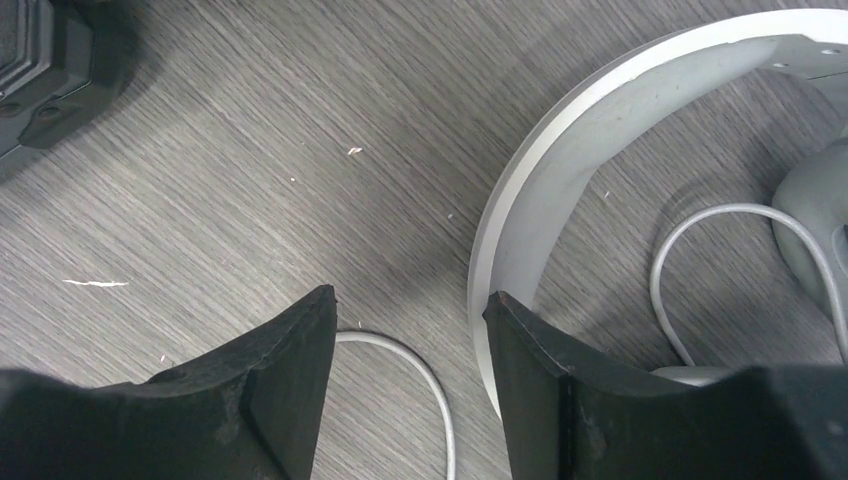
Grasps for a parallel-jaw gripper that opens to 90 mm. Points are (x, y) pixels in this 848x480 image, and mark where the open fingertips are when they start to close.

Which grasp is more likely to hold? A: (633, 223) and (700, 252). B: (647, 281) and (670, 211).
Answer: A

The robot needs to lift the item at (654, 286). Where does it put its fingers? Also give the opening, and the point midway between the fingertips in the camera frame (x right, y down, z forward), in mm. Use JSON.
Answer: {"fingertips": [[628, 233], [688, 260]], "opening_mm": 33, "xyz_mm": [109, 1, 194]}

